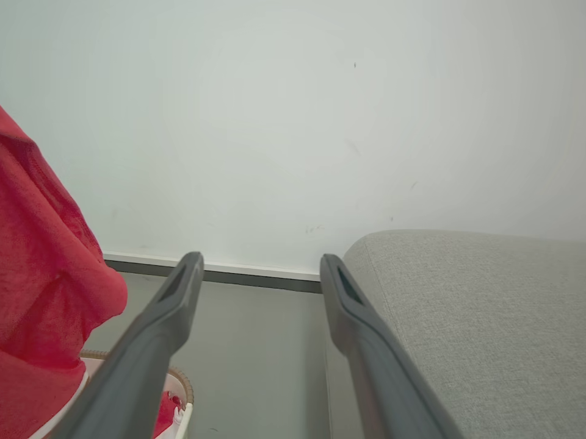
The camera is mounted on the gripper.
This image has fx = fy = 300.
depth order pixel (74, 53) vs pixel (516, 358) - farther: Pixel (74, 53).
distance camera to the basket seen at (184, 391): 41.3 centimeters.
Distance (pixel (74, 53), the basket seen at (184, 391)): 75.6 centimeters.
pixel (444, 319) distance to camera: 32.1 centimeters.
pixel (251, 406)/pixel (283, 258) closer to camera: Pixel (251, 406).
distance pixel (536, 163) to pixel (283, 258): 63.6 centimeters.
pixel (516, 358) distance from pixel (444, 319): 7.0 centimeters.
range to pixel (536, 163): 71.1 centimeters.
